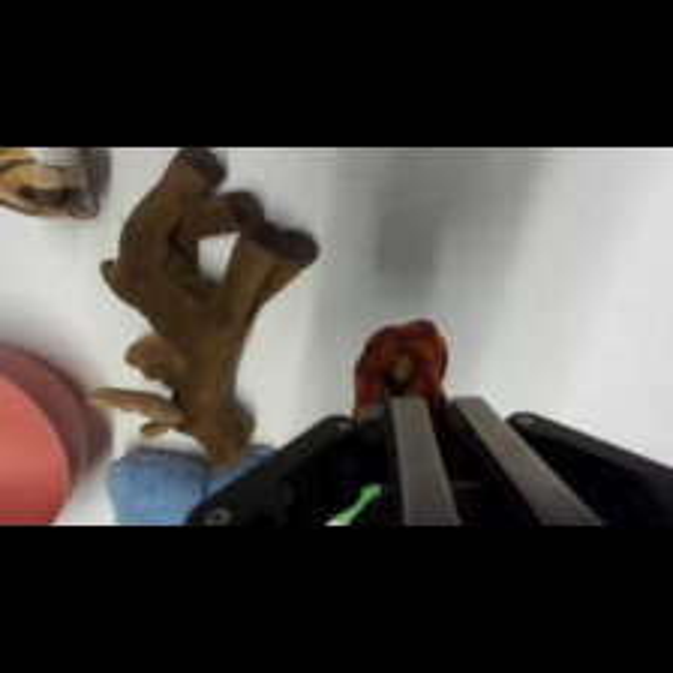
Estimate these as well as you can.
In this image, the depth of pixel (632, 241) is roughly 28 centimeters.
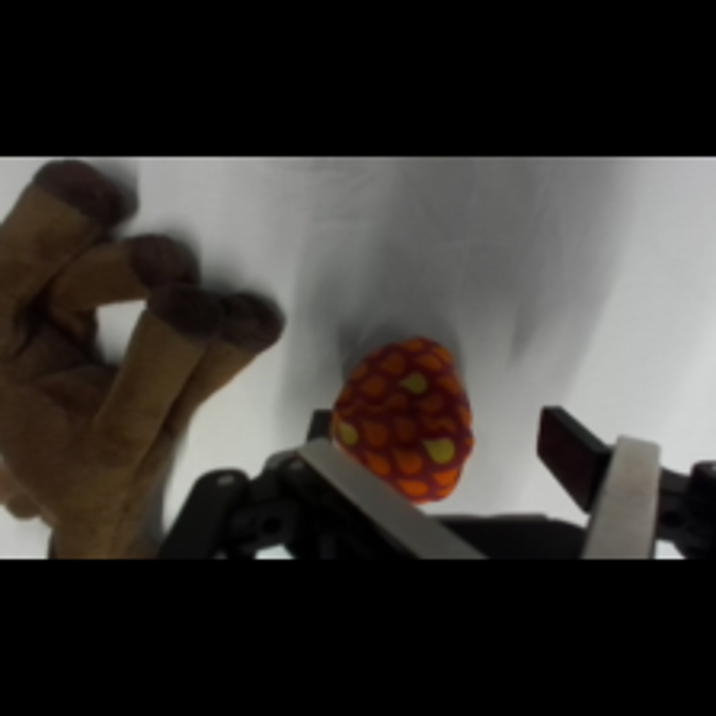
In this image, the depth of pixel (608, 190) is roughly 18 centimeters.
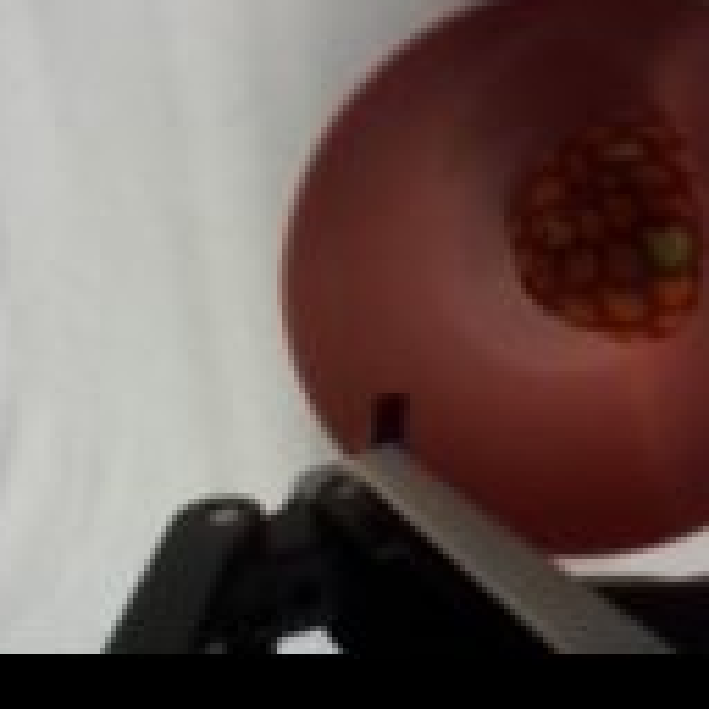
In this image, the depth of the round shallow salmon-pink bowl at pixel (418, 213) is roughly 23 centimeters.
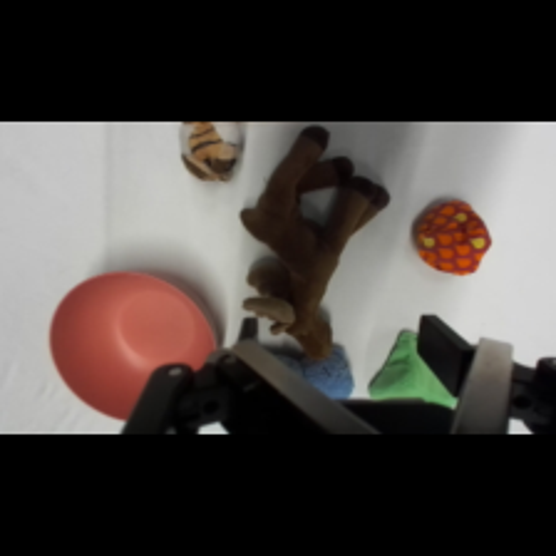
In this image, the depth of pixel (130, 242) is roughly 34 centimeters.
